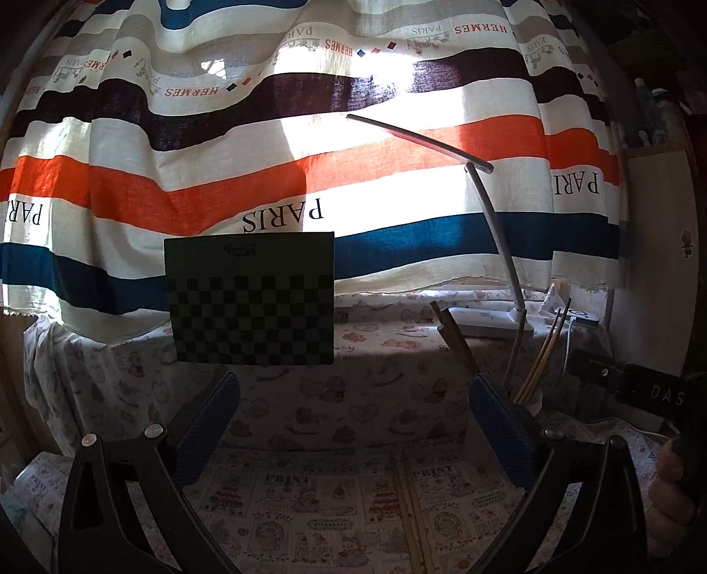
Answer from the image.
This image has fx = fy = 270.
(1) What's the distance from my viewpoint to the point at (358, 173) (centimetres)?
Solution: About 38.3 cm.
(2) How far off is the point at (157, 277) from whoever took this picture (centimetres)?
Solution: The depth is 28.5 cm.
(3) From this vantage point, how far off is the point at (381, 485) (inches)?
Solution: Its depth is about 10.0 in.
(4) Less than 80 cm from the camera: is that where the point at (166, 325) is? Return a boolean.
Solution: True
